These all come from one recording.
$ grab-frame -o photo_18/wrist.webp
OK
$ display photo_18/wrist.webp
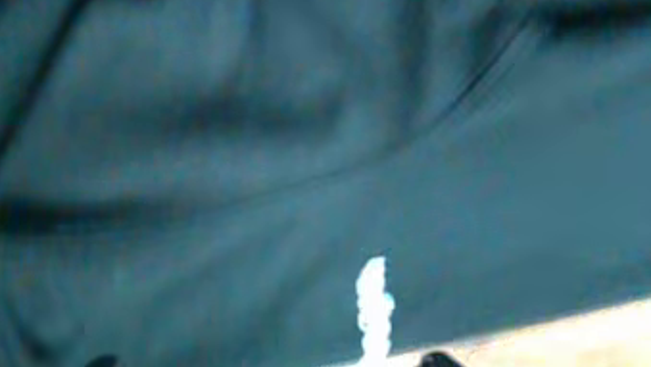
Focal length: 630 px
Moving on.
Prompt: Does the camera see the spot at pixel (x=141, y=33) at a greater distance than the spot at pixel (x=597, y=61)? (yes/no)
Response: no

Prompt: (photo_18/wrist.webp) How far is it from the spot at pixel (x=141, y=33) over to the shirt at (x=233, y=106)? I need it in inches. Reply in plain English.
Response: Close to 1.5 inches.

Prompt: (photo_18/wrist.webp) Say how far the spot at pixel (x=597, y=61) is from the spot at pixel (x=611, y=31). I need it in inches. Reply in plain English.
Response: approx 0.5 inches

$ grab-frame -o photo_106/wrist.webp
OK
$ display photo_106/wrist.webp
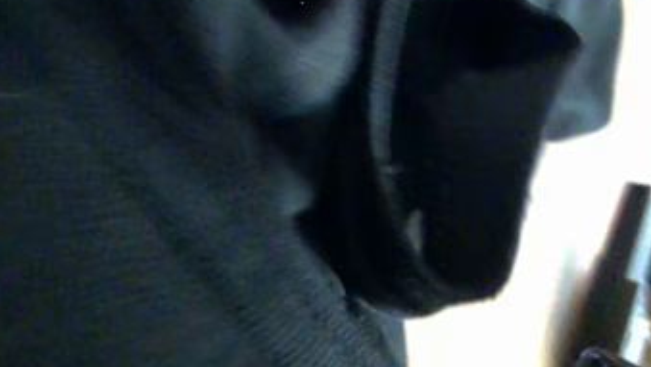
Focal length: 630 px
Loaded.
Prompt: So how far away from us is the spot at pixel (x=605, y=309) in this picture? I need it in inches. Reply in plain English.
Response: Roughly 17.5 inches.

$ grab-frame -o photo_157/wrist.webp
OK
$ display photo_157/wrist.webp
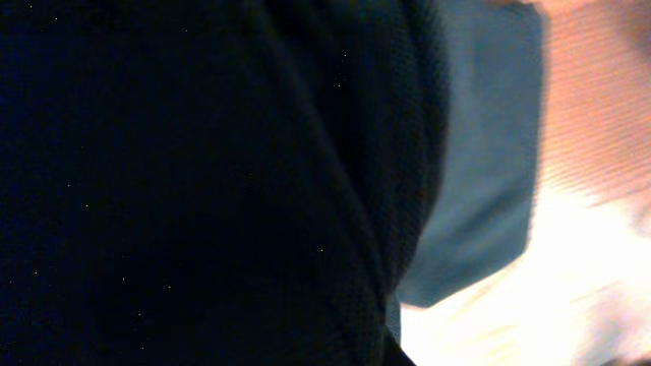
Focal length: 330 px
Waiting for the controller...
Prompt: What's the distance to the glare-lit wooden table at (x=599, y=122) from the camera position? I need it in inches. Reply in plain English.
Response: Roughly 10.4 inches.

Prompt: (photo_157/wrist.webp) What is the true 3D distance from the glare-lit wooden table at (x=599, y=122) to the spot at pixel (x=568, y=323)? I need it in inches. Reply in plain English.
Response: Around 7.4 inches.

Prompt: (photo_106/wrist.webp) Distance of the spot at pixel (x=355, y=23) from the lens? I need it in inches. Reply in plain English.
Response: I'd say 4.3 inches.

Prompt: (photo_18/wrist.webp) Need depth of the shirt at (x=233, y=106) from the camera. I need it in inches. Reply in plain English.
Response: The shirt at (x=233, y=106) sits about 8.1 inches away.

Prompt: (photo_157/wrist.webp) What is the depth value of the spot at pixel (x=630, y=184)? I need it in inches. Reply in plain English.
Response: 11.5 inches.

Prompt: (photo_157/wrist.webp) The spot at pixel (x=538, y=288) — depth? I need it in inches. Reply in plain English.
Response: Looks like 11.3 inches.

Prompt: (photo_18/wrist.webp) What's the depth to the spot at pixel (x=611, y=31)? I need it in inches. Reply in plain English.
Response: 10.4 inches.

